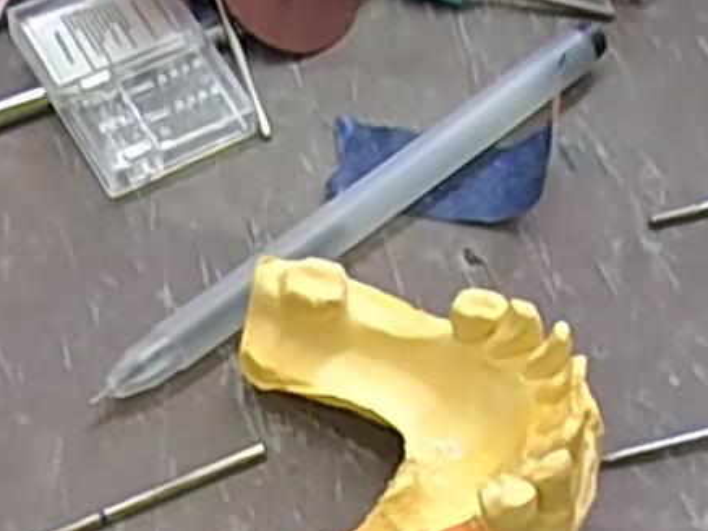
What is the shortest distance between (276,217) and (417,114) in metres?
0.04

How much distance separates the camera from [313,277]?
0.650 feet

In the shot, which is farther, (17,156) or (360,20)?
(360,20)

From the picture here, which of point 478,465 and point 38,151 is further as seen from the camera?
point 38,151

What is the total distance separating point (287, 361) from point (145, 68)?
74 mm

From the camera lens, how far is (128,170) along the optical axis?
0.757 ft

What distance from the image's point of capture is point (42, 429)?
0.660 ft

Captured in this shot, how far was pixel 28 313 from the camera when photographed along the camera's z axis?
0.21 metres

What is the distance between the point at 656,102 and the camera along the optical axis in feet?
0.84

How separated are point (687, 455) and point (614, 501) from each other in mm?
17

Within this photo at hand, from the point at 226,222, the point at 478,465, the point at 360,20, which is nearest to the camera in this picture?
the point at 478,465

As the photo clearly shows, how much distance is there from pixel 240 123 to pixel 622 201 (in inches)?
3.04

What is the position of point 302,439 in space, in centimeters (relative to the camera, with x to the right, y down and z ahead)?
(-0.9, 3.0, 20.3)

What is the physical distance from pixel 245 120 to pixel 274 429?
68 millimetres

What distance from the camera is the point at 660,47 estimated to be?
0.27m

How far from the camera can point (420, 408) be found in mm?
193

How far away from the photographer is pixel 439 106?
9.86 inches

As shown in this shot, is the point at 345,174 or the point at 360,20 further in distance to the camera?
the point at 360,20

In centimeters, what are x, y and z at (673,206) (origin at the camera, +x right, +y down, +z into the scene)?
(6.3, -1.1, 23.9)

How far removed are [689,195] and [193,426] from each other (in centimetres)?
11.0

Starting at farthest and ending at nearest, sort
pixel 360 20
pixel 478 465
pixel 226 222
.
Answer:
pixel 360 20 → pixel 226 222 → pixel 478 465

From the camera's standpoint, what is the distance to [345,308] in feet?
0.65

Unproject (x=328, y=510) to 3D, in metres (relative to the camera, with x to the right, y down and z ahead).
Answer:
(-0.004, 0.041, 0.196)
